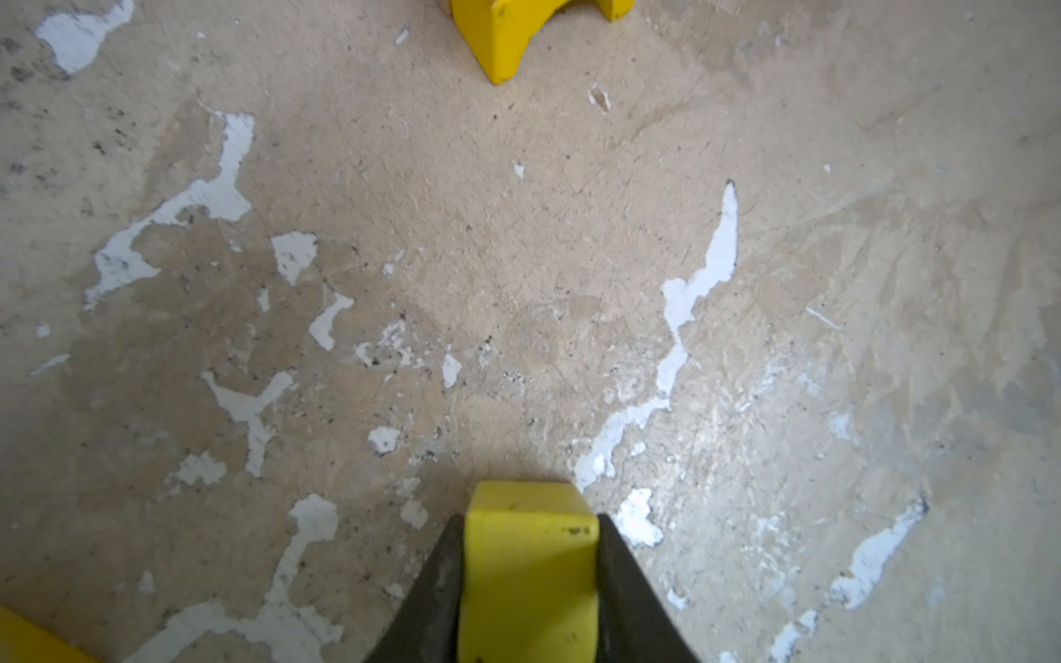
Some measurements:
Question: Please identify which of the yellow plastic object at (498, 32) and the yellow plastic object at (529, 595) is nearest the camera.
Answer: yellow plastic object at (529, 595)

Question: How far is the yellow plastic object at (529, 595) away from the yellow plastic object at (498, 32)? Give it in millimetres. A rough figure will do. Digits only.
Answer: 138

